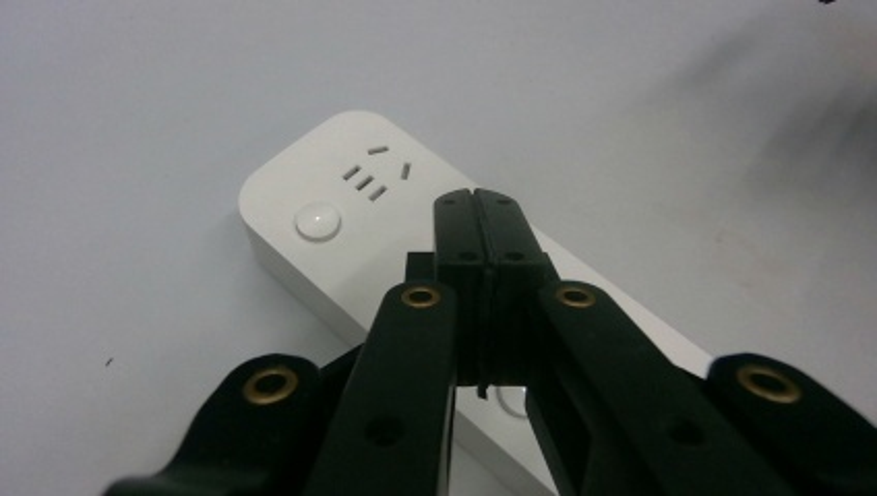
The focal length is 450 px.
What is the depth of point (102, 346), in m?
0.153
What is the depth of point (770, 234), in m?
0.211
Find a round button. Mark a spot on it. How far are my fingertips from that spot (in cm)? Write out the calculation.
Where the fingertips would meet: at (478, 256), depth ≈ 11.2 cm
Round button: at (317, 222), depth ≈ 14.9 cm
Forward = object depth − fingertip depth = 14.9 − 11.2 = 3.7 cm
Right of the fingertips ≈ -5.0 cm
Down from the fingertips ≈ -1.1 cm
Total distance = √(forward² + right² + down²) = √(3.7² + (-5.0)² + (-1.1)²) = 6.3 cm
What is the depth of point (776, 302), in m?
0.193
